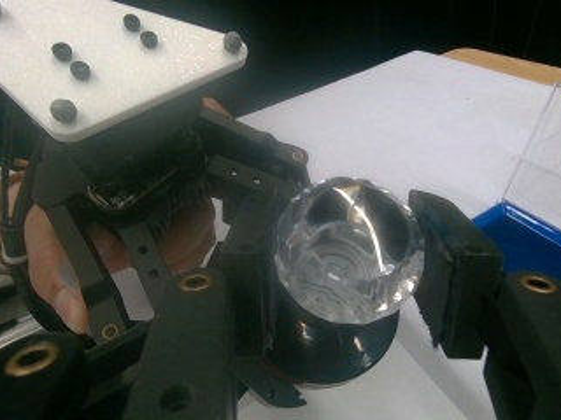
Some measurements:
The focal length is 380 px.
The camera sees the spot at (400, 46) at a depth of 135.3 cm.
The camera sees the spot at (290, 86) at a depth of 119.6 cm.
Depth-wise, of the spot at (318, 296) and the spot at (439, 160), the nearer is the spot at (318, 296).
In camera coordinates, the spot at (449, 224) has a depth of 8.1 cm.
